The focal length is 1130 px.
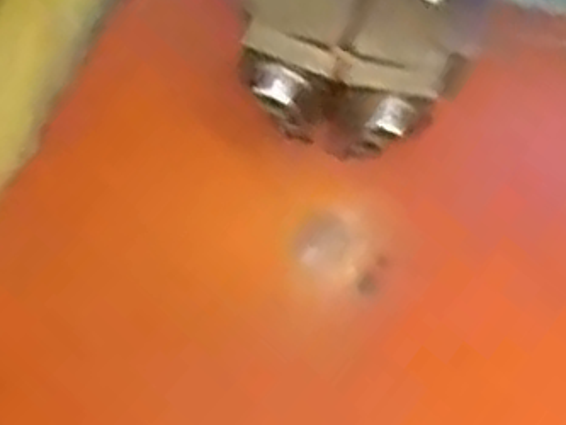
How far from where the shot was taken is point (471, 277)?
331mm

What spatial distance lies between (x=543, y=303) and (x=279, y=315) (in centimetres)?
7.7

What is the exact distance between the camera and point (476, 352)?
330 millimetres

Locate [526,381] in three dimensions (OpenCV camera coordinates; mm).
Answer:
(70, 48, 327)

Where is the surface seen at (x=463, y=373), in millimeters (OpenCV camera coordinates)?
(52, 46, 330)

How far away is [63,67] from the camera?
365 millimetres

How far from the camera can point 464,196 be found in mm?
331

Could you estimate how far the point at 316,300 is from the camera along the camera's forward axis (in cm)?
33.4

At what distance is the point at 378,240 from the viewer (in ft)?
1.089

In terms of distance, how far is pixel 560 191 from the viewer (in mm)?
335

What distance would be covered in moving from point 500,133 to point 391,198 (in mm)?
38

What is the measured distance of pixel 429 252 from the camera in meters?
0.332

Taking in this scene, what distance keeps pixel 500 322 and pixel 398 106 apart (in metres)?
0.105

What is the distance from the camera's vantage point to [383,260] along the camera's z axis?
332mm

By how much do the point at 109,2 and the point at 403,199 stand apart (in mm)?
121

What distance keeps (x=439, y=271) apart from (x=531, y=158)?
0.143 feet

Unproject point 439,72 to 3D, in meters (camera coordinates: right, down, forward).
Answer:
(0.034, -0.031, 0.245)
